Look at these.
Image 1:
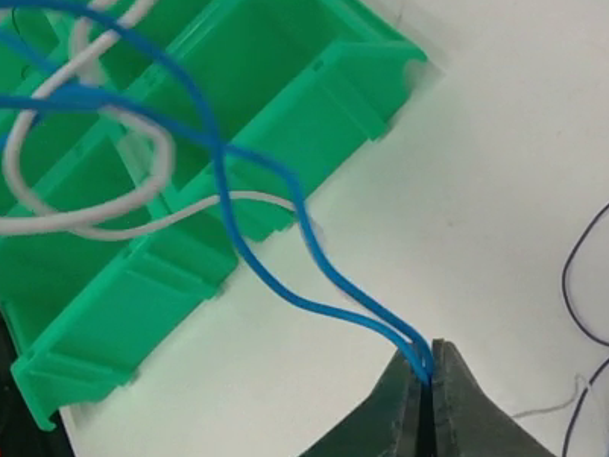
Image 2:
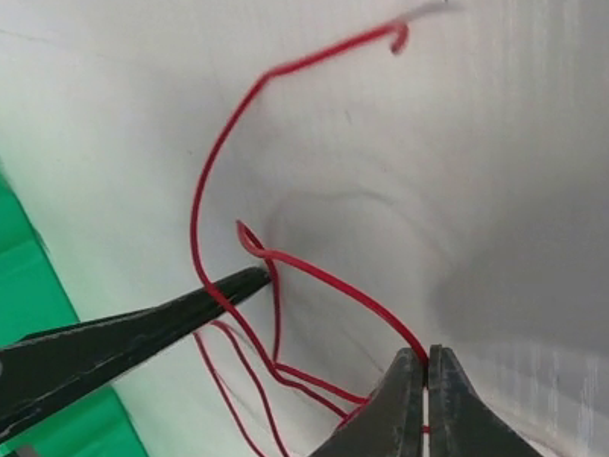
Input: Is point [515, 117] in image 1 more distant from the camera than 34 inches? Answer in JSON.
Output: {"answer": false}
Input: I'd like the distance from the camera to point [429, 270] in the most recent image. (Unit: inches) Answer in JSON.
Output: {"answer_in": 5.8}
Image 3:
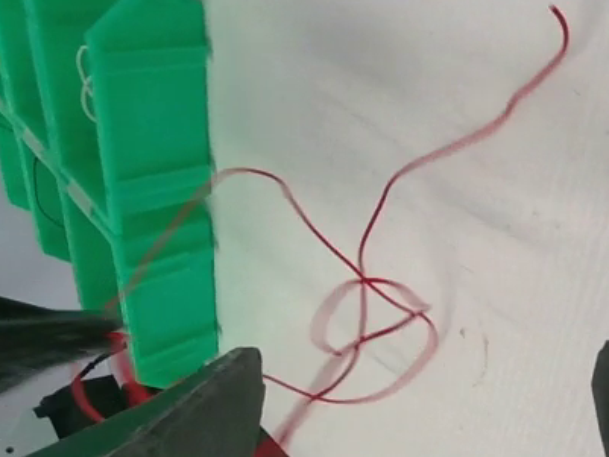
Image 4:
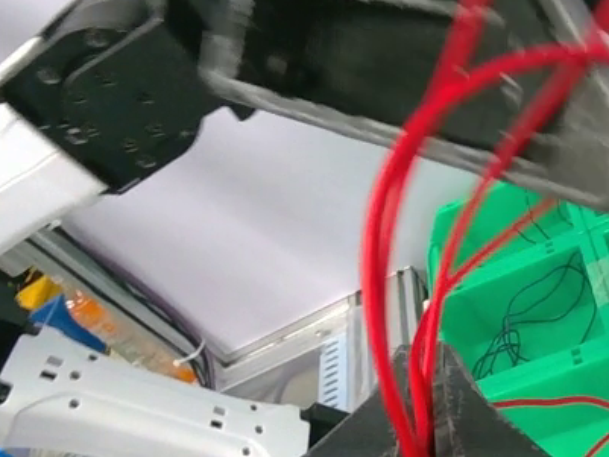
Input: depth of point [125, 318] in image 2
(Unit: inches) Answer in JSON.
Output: {"answer_in": 7.2}
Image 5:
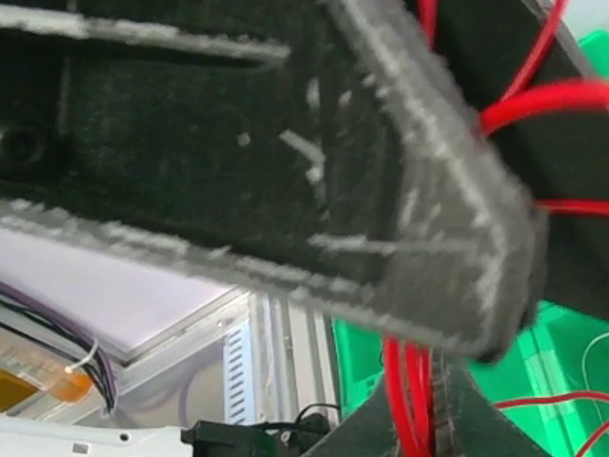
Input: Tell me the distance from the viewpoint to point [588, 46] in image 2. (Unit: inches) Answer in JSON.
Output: {"answer_in": 3.6}
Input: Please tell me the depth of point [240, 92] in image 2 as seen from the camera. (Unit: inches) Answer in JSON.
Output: {"answer_in": 6.8}
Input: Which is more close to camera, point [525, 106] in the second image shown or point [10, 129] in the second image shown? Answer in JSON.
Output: {"answer": "point [525, 106] in the second image shown"}
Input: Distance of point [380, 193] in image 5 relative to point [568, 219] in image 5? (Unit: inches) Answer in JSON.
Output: {"answer_in": 2.0}
